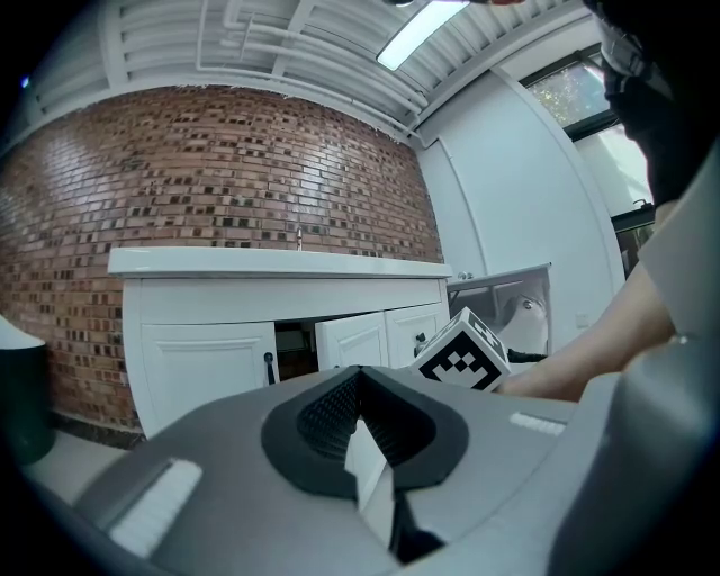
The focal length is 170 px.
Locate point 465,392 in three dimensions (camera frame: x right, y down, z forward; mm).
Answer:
(46, 47, 61)

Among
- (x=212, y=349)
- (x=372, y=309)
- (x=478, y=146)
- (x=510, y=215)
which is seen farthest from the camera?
(x=478, y=146)

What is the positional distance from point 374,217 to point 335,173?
0.420 m

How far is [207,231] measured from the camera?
2.032 feet

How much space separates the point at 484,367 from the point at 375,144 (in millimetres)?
1933

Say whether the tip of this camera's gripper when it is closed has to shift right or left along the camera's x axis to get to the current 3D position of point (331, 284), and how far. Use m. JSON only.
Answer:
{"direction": "left", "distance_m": 0.081}

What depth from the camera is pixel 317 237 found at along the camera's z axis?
3.052ft

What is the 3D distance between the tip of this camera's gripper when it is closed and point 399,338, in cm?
41.4

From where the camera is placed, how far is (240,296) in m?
0.306

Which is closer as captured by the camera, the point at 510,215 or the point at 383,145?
the point at 510,215

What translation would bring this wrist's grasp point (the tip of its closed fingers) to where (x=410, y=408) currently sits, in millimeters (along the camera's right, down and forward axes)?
(13, -1, -49)

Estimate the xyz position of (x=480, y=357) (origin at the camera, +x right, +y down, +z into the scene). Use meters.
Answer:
(0.098, 0.059, 0.116)

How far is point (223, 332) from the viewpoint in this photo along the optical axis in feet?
0.910

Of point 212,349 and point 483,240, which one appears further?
point 483,240

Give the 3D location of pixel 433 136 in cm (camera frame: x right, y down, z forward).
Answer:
(85.5, -174.9, 152.9)

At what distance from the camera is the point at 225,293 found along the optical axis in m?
0.291

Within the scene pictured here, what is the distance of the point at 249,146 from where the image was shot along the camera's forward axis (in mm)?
759

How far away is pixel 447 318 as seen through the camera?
64.5cm

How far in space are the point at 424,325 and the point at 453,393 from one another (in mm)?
540

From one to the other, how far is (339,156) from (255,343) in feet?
4.488

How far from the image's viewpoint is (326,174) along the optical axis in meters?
1.028

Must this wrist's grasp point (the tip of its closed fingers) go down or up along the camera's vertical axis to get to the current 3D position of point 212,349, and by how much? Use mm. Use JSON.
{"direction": "down", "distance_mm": 74}

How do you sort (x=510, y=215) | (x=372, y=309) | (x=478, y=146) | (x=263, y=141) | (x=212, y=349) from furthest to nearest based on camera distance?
(x=478, y=146), (x=510, y=215), (x=263, y=141), (x=372, y=309), (x=212, y=349)

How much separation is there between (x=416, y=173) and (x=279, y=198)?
1.569 m

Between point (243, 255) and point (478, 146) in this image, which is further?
point (478, 146)

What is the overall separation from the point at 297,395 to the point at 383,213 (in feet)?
4.420

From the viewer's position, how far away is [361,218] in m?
1.127
